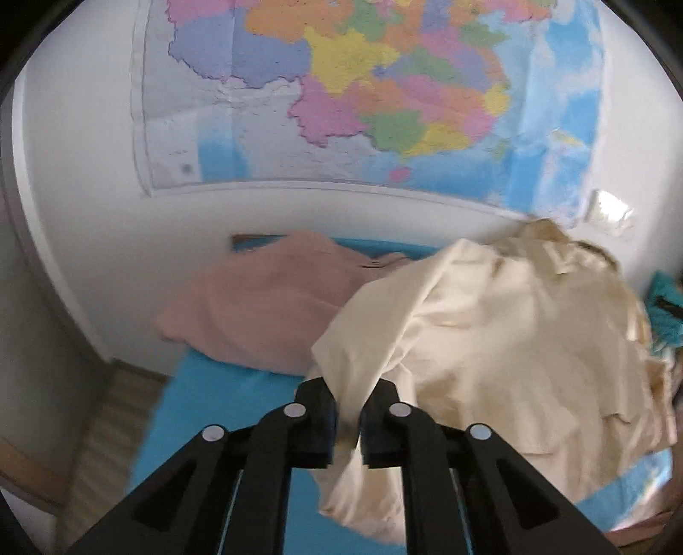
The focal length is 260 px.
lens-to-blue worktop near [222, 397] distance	266 mm
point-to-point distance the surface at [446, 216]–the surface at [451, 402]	350 mm
